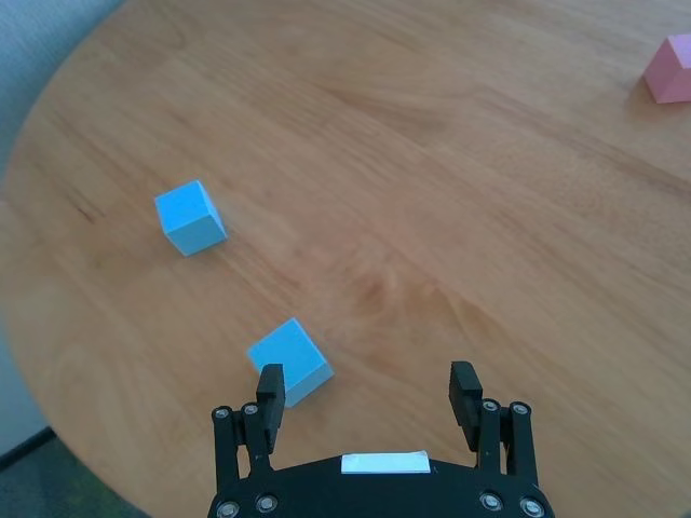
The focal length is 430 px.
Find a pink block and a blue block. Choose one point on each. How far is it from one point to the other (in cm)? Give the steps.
Pink block: at (667, 75), depth ≈ 27.9 cm
Blue block: at (288, 345), depth ≈ 21.4 cm
Offset in the image plane ≈ 29.5 cm
Depth offset = 27.9 - 21.4 = 6.5 cm
Distance = √(offset in the image plane² + depth offset²) = √(29.5² + 6.5²) = 30.2 cm
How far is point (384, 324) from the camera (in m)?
0.245
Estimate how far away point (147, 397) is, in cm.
24.0
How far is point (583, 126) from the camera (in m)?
0.291
